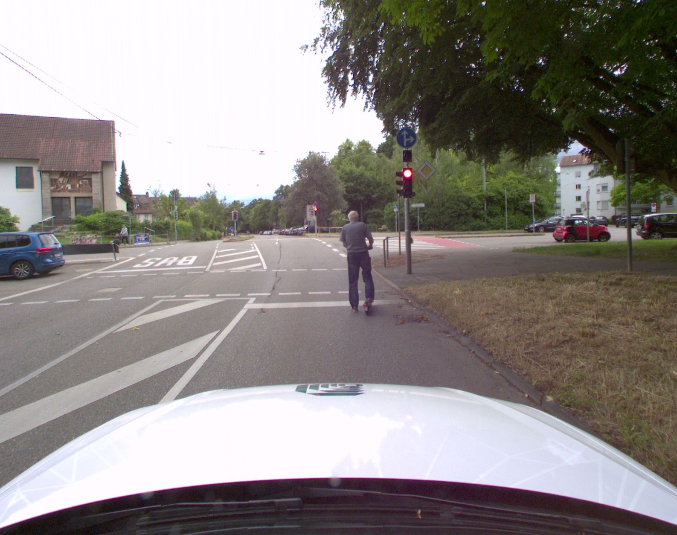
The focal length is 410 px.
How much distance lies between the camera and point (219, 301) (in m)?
8.47

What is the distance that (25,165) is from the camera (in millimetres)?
40085

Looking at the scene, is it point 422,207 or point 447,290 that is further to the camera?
point 422,207

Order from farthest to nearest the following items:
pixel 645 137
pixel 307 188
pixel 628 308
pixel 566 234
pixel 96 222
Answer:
pixel 307 188 → pixel 96 222 → pixel 566 234 → pixel 645 137 → pixel 628 308

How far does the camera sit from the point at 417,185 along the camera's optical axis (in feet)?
184

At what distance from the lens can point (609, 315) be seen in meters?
5.23

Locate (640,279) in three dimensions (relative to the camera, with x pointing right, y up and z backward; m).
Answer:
(5.53, -0.19, -7.87)

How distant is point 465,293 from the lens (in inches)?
291

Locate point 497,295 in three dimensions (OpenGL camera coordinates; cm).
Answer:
(263, -44, -708)

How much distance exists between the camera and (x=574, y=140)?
16.8m

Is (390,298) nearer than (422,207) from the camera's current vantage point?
Yes

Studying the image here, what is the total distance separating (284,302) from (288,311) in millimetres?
778

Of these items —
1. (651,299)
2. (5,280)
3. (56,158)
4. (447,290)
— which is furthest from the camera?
(56,158)

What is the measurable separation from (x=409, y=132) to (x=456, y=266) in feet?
14.8

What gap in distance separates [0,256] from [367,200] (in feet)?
167

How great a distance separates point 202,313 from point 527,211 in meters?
43.2

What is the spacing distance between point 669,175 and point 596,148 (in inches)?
111

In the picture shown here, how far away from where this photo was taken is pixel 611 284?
302 inches

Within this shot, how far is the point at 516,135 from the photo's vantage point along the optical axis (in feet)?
50.4

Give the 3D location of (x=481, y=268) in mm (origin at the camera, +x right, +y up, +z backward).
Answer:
(4285, 6, -12718)

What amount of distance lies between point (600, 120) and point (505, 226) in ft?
96.9

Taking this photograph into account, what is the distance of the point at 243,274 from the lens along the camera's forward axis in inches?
520
